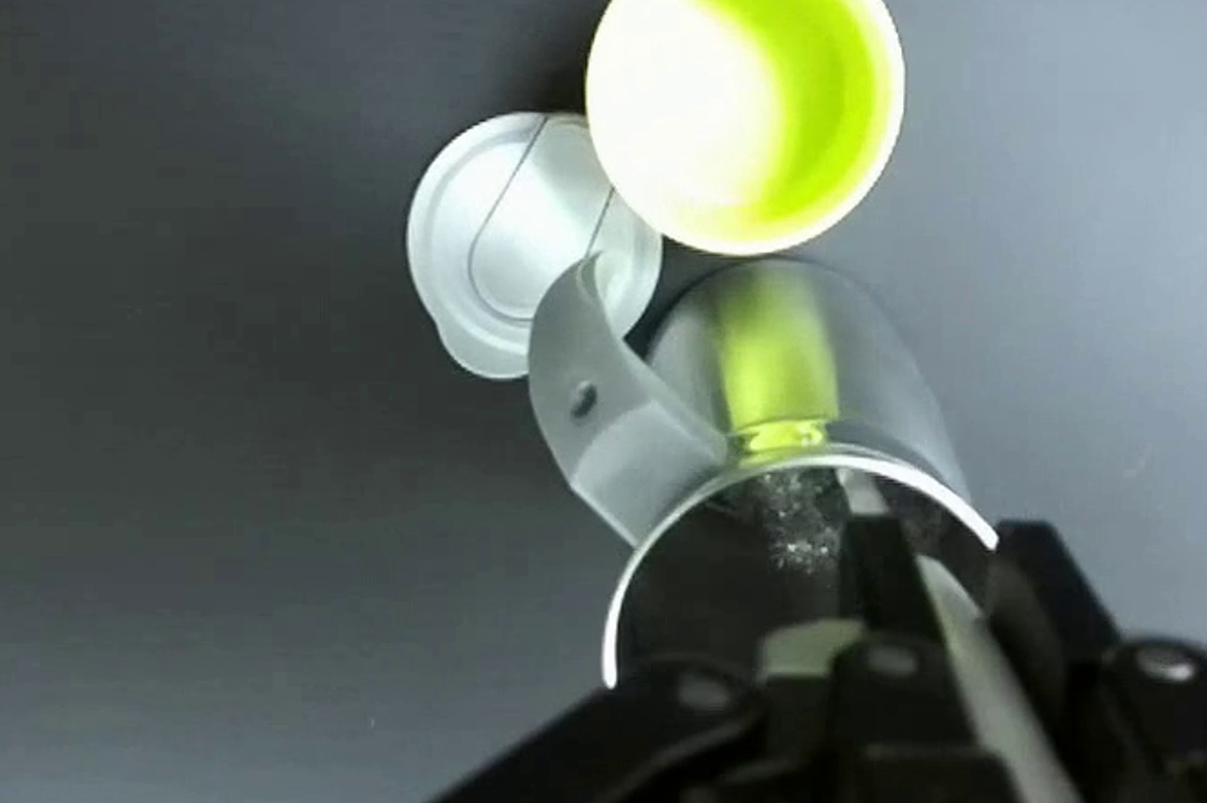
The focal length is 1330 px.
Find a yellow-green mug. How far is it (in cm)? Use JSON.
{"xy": [746, 57], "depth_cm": 43.2}
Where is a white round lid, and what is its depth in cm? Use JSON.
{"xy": [518, 211], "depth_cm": 45.1}
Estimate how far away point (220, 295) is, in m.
0.468
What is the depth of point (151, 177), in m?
0.457
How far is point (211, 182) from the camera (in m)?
0.457
